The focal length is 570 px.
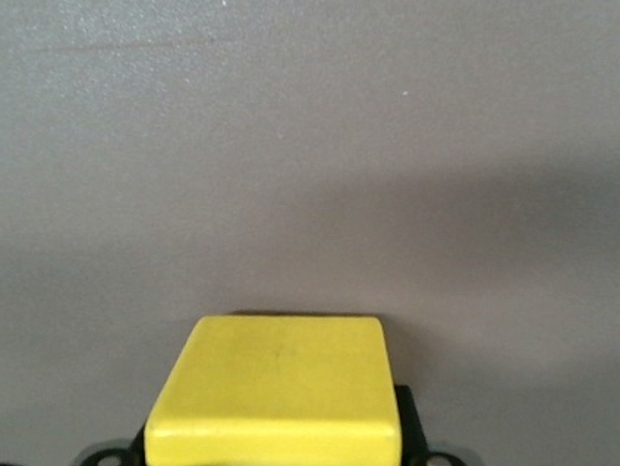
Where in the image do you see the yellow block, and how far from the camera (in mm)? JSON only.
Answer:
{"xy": [274, 406], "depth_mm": 116}

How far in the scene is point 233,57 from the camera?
0.153 meters

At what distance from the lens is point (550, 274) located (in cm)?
15.2

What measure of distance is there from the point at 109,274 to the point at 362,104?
0.090 meters

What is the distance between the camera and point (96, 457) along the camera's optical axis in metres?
0.120

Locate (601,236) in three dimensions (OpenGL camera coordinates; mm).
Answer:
(78, -1, -148)

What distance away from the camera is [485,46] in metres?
0.142

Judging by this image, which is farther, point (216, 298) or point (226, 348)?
point (216, 298)

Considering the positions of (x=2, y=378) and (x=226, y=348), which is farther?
(x=2, y=378)

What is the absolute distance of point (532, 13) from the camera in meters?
0.139

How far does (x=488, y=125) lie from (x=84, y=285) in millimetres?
126

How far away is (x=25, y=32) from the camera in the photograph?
0.525ft

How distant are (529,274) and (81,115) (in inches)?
5.25

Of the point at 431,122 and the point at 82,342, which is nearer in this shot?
the point at 431,122

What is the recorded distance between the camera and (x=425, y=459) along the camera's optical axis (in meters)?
0.117

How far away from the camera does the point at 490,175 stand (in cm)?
14.9

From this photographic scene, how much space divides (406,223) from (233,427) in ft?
0.236

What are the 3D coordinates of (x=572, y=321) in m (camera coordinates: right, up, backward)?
(0.072, -0.024, -0.154)
